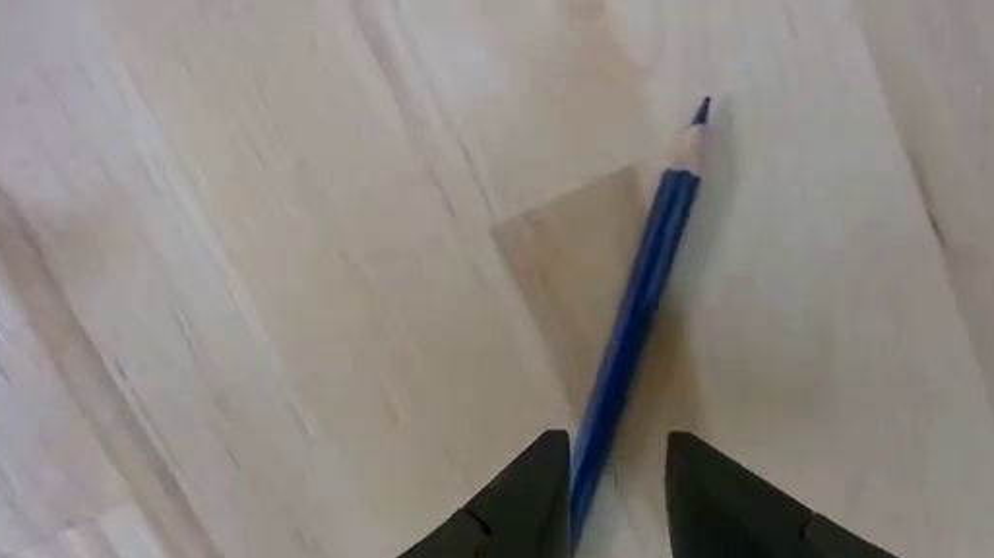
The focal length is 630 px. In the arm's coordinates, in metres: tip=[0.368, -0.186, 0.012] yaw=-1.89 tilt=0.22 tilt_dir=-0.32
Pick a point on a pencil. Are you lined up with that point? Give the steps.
Pencil: at (679, 181)
Going straight down, the gripper lands at: (619, 435)
Offset right in the image: about 0.011 m
Offset up in the image: about 0.050 m
Image right, in the arm's axes = (cos(yaw), sin(yaw)) = (cos(-1.89), sin(-1.89)) = (-0.314, -0.949)
Image up, in the arm's axes = (-sin(yaw), cos(yaw)) = (0.949, -0.314)
Move = offset right * image right + offset up * image up = 0.011 * (-0.314, -0.949) + 0.050 * (0.949, -0.314) = (0.044, -0.026) m
Goal = tip + move = (0.368, -0.186) + (0.044, -0.026) = (0.412, -0.212) m
Distance to move = sqrt(0.044^2 + (-0.026)^2) = 0.051 m
Lined up (within 0.02 m)? 0.051 >= 0.02, so no
